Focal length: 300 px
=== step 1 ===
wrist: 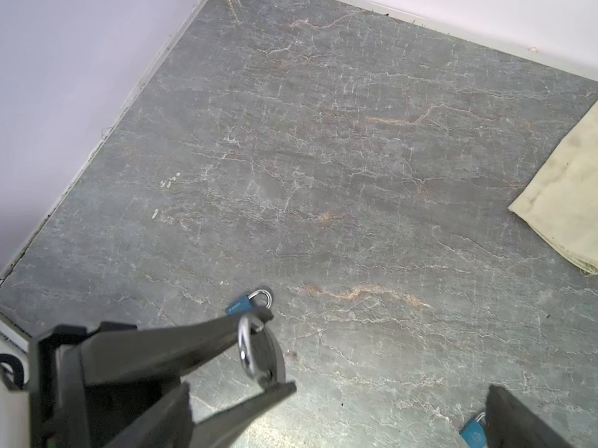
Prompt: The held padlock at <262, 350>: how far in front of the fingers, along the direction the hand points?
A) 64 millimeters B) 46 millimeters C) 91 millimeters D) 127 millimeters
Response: B)

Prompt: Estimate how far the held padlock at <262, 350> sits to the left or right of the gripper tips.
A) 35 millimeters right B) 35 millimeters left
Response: B)

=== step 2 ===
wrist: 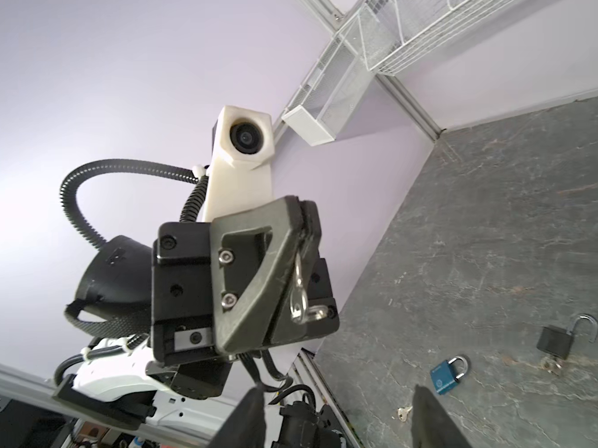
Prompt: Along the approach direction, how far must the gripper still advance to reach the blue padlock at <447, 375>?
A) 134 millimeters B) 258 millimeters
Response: B)

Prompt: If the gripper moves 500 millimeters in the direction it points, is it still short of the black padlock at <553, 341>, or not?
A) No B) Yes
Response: A)

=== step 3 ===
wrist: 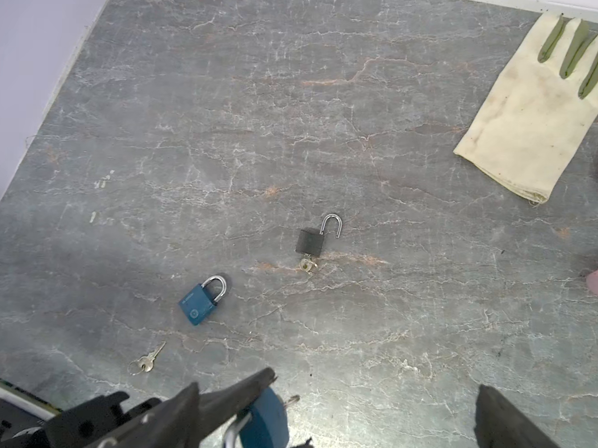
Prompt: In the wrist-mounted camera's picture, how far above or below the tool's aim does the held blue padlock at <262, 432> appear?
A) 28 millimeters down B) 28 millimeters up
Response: A)

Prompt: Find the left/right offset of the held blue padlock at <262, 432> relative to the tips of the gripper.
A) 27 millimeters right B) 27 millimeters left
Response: B)

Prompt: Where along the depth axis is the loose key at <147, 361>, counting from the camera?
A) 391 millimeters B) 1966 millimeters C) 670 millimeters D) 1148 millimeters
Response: A)

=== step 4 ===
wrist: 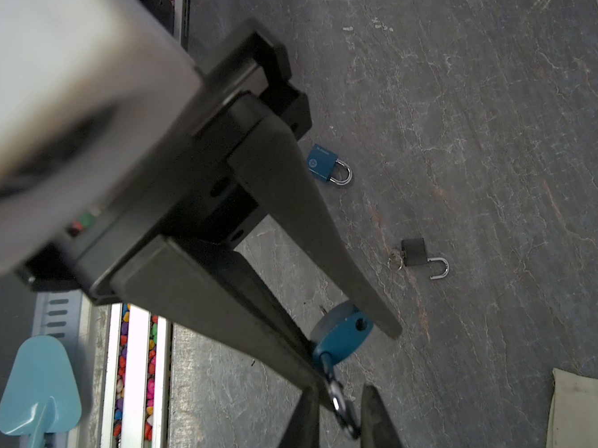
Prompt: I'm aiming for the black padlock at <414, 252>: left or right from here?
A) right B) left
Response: A)

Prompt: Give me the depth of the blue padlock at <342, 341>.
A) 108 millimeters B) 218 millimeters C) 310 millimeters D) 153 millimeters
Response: A)

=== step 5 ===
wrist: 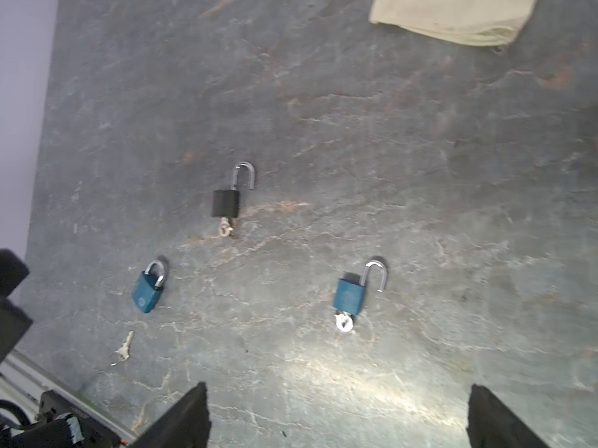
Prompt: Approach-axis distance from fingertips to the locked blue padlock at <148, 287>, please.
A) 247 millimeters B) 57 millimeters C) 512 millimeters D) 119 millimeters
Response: A)

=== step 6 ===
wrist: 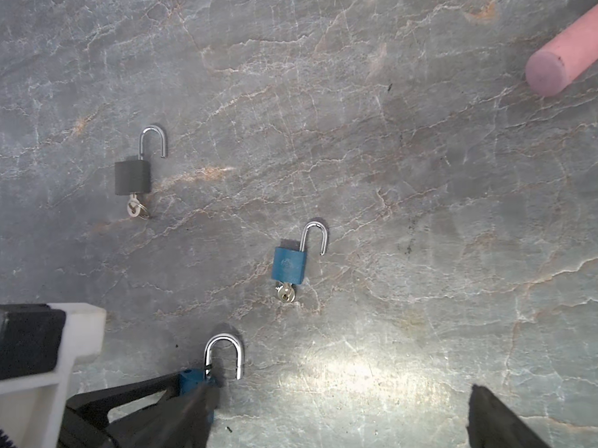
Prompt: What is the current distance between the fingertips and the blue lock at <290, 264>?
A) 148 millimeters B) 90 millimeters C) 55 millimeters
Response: A)

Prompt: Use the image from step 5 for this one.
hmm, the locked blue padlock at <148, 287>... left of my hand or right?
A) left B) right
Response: A)

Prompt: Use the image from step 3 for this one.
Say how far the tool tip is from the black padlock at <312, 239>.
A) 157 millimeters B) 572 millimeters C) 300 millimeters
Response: C)

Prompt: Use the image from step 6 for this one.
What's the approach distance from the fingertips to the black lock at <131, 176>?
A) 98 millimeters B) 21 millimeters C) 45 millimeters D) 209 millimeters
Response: D)

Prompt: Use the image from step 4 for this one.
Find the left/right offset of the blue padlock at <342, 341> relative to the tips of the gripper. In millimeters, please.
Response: 3 millimeters right

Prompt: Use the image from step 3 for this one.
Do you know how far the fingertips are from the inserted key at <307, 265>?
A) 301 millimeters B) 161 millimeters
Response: A)

